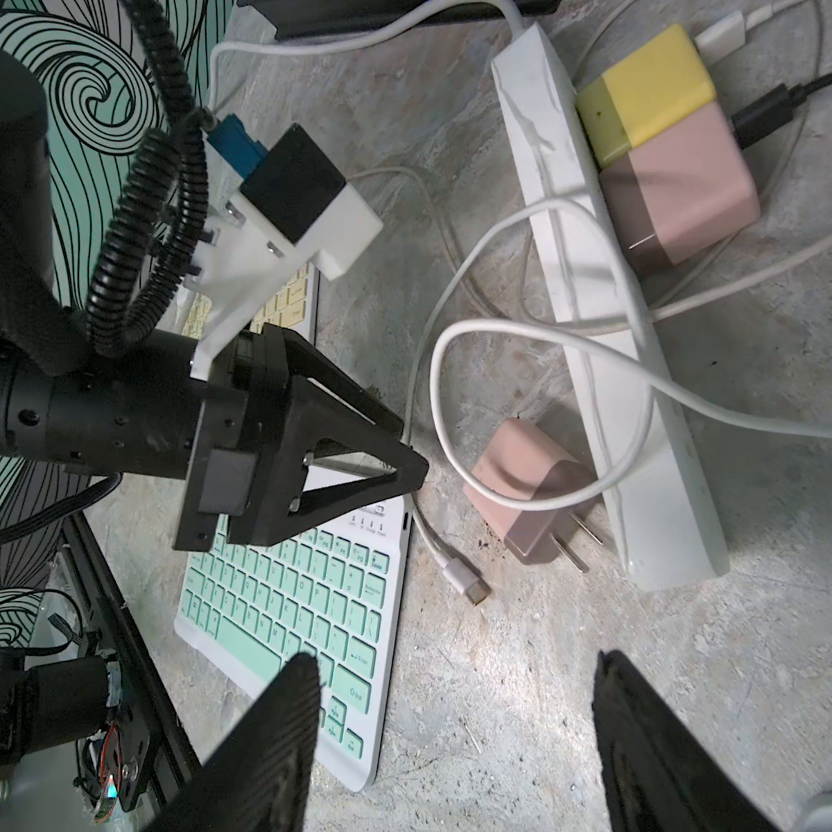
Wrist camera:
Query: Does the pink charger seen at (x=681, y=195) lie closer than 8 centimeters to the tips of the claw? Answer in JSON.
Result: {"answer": false}
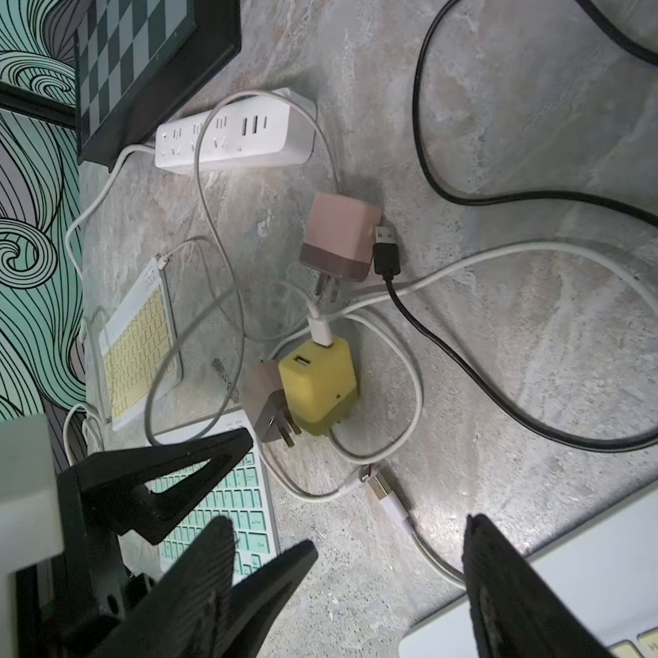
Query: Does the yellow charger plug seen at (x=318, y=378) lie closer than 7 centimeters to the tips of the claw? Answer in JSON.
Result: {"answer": false}
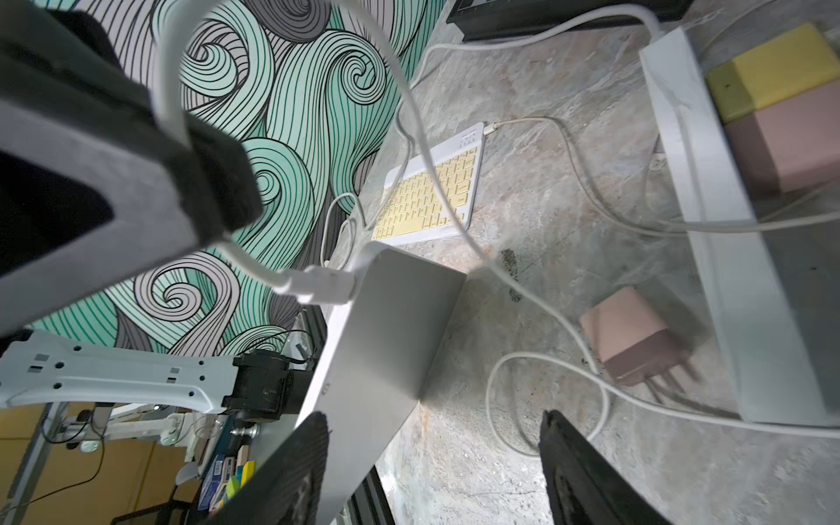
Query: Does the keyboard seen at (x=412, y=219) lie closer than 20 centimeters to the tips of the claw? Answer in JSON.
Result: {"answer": false}
